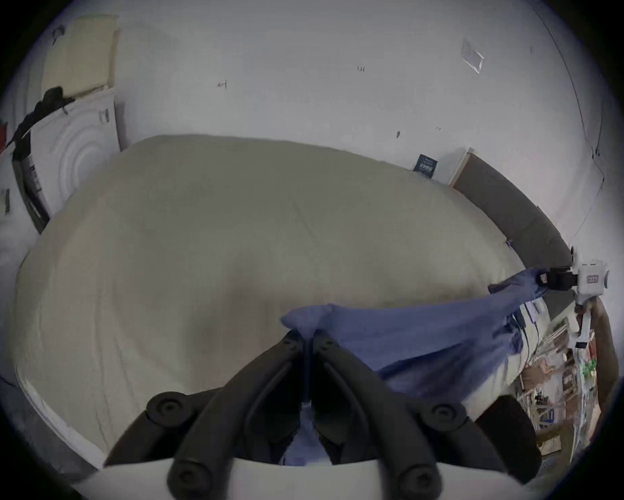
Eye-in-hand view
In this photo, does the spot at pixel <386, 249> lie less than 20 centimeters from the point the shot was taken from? No.
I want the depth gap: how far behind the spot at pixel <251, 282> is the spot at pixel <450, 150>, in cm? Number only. 73.3
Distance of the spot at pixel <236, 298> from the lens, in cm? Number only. 25.9
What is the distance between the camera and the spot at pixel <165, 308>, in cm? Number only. 21.3
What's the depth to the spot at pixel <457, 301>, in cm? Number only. 36.0
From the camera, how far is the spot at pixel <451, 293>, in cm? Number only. 37.0
